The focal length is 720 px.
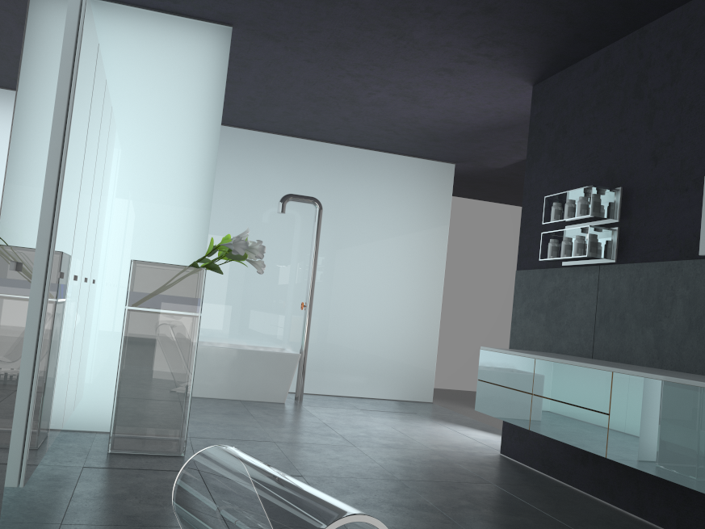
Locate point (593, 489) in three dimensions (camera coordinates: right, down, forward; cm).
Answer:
(191, 179, 570)

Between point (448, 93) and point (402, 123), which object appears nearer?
point (448, 93)

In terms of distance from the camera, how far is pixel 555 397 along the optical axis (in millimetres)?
5035

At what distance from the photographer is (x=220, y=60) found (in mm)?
6591

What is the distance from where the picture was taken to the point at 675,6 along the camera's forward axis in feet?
17.7

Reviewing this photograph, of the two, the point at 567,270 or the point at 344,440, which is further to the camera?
the point at 344,440

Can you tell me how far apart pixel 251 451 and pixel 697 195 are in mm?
4009

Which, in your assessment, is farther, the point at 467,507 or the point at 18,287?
the point at 467,507

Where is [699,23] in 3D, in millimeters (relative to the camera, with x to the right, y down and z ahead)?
(2494, -1728, 5167)

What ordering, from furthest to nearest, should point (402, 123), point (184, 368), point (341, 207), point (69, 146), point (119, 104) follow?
point (341, 207) → point (402, 123) → point (119, 104) → point (184, 368) → point (69, 146)

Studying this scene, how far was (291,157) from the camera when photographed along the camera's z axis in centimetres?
1066

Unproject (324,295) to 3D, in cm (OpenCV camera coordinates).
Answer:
(-42, 47, 1071)

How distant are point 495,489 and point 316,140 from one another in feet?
21.4

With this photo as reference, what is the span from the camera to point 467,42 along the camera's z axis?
6.47 meters

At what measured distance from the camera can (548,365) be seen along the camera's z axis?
5.16 m

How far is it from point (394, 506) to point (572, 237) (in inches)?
117

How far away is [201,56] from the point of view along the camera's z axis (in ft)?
21.5

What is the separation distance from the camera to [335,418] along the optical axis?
8437mm

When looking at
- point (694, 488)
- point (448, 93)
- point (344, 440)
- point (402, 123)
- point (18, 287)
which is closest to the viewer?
point (18, 287)

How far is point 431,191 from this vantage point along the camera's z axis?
11242 mm

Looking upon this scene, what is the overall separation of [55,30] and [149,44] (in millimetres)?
4153

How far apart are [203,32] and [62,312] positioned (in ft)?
12.2

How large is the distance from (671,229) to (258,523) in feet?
15.0
